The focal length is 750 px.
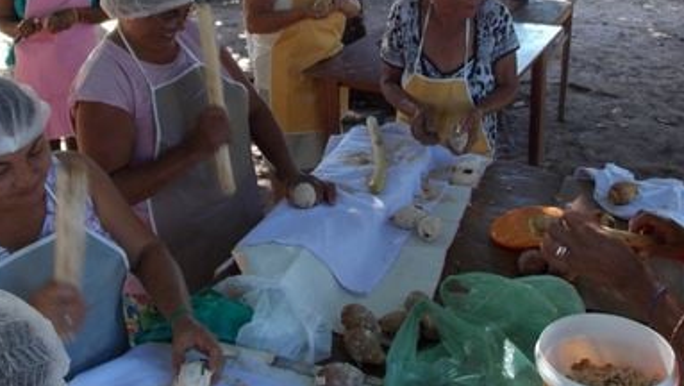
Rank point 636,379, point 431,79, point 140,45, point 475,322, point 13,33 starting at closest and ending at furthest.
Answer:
point 636,379 < point 475,322 < point 140,45 < point 431,79 < point 13,33

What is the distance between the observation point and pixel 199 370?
1.63m

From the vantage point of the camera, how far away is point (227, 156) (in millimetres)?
2562

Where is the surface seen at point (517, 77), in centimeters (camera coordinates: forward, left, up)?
(332, -78, 52)

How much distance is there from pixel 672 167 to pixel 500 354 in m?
4.53

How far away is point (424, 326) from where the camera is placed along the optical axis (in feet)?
5.92

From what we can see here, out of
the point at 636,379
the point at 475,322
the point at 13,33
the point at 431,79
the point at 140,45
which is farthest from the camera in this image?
the point at 13,33

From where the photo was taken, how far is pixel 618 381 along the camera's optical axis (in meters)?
1.36

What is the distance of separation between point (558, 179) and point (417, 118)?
23.3 inches

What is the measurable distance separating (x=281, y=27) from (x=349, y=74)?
48cm

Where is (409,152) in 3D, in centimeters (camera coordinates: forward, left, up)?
(280, -25, 15)

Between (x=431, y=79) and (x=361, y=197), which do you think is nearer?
(x=361, y=197)

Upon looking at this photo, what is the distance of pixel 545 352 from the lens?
140 cm

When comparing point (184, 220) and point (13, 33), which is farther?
point (13, 33)

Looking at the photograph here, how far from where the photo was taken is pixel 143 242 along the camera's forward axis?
6.59 feet

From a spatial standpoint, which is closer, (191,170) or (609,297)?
(609,297)

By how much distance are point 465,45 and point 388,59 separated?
37cm

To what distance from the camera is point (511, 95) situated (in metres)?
3.25

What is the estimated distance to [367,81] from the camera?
13.7 feet

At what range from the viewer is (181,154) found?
239 cm

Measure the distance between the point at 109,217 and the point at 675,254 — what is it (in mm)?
1449

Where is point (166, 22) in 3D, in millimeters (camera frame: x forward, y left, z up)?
(2349, 554, 540)

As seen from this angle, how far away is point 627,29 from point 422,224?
25.9ft
